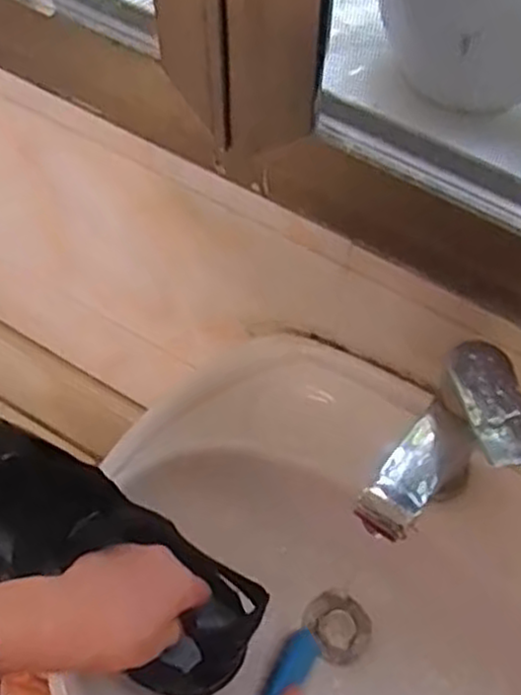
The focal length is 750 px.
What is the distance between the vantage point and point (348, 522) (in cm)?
59.9

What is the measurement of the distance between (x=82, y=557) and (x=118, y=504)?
53 millimetres

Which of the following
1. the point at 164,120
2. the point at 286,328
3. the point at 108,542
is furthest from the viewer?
the point at 286,328

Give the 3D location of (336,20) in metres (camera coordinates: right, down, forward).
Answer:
(0.061, -0.255, 0.616)

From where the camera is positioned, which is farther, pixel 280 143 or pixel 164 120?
pixel 164 120

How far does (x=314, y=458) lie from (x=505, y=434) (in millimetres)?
204

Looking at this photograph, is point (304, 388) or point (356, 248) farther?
point (304, 388)

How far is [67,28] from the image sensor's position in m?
0.690

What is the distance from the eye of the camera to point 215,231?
650 mm

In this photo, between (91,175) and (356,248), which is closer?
(356,248)

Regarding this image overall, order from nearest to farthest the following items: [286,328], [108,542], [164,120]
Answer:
[108,542]
[164,120]
[286,328]

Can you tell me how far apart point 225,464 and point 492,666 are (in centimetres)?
27.1

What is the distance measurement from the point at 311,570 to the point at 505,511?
169 millimetres

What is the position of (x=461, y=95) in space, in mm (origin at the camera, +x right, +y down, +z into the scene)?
(142, -174, 539)

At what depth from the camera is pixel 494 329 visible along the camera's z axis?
51.5 cm

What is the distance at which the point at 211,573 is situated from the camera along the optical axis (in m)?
0.526

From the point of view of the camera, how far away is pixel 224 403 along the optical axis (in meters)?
0.625

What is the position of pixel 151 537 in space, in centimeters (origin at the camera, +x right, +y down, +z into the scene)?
(-7.5, 13.3, 51.2)

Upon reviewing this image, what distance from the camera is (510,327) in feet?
1.664

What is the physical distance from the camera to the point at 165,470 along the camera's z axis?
23.89 inches

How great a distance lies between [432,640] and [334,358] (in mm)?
252

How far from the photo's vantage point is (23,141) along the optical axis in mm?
714

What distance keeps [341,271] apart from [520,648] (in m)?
0.329
